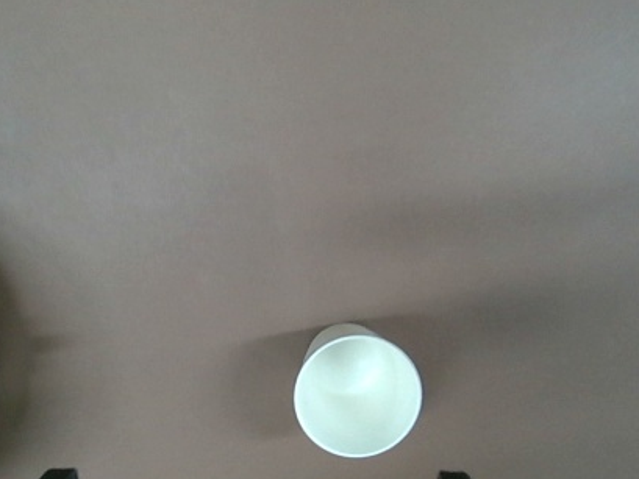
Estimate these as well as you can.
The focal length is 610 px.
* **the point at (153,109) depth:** 42.1 centimetres
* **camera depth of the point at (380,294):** 44.1 centimetres
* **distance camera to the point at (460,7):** 42.9 centimetres
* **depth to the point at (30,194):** 42.0 centimetres
